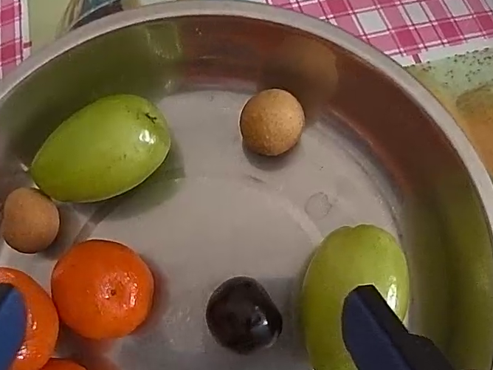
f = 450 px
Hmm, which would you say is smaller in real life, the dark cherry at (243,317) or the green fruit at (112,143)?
the dark cherry

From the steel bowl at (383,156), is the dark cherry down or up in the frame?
down

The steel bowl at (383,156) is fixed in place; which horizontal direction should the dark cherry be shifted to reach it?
right

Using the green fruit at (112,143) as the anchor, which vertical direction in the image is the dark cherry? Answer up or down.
down

